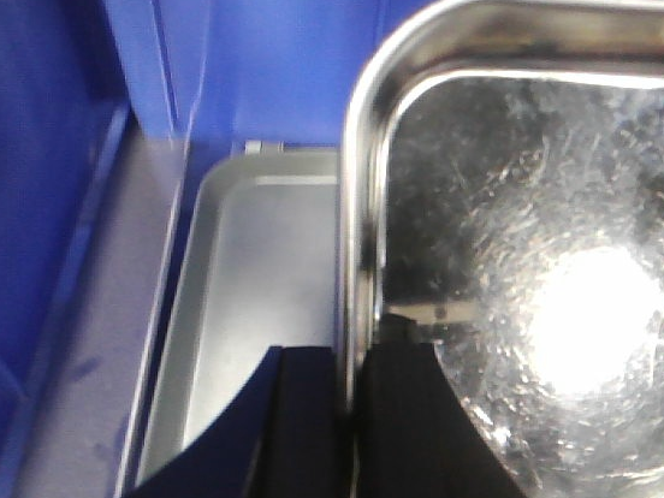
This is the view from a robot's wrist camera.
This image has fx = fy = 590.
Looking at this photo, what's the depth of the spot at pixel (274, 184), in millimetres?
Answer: Close to 352 millimetres.
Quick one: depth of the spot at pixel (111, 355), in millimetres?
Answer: Depth: 282 millimetres.
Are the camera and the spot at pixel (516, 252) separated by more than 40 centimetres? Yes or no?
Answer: no
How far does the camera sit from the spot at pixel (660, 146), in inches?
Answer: The depth is 5.8 inches.
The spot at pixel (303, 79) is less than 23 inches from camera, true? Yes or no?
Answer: yes
